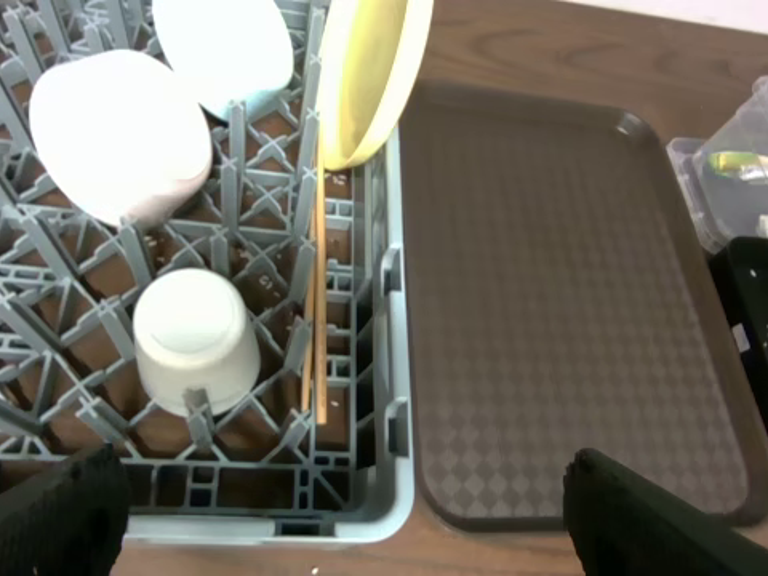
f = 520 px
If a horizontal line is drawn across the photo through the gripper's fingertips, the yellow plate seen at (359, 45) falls above it.
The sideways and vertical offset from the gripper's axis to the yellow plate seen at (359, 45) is 0.9 cm right and 6.5 cm up.
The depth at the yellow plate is 40.1 cm.
